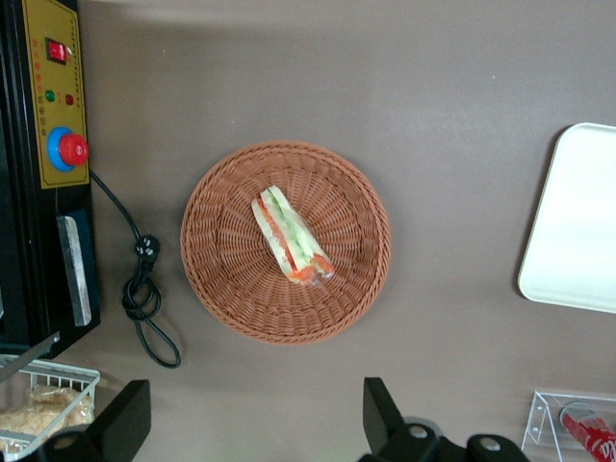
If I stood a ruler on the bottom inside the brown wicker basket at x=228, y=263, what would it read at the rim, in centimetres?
4
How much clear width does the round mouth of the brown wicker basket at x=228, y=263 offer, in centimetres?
27
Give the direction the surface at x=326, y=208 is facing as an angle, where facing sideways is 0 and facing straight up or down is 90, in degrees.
88
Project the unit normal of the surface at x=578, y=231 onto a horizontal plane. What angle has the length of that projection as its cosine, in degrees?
90
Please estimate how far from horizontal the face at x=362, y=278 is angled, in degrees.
54
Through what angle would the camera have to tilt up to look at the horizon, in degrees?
80
